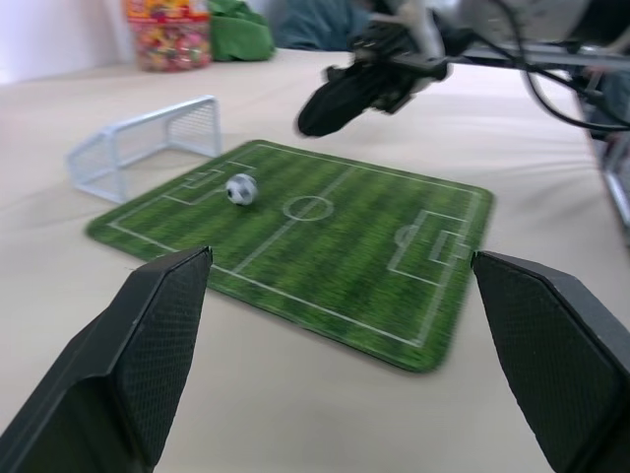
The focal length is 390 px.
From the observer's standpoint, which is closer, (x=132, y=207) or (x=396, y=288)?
(x=396, y=288)

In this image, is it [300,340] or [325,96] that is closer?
[300,340]

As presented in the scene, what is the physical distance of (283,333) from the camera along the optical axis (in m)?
0.183

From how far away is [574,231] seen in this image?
26.0 centimetres

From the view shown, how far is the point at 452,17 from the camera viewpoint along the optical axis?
263 mm

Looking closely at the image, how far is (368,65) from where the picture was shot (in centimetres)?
27.0

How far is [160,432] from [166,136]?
1.161 ft

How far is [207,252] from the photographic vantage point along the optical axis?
0.100 m

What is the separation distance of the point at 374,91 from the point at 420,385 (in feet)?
0.657

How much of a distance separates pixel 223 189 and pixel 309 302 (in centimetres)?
14.1

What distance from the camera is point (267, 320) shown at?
190 millimetres

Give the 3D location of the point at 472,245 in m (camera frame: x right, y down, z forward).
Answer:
(0.098, 0.005, 0.240)

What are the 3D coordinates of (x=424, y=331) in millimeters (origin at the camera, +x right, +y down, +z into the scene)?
(51, 44, 181)

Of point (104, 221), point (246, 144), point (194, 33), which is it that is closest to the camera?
point (104, 221)

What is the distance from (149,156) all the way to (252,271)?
20.5 centimetres

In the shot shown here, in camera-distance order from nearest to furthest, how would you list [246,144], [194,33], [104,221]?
[104,221], [246,144], [194,33]

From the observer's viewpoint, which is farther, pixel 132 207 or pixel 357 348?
pixel 132 207

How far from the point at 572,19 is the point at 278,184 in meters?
0.238

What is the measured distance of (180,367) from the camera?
0.078 meters

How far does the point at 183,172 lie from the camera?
0.325m

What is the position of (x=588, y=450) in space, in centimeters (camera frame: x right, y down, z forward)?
(4.4, 3.4, 6.1)

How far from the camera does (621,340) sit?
6.1cm
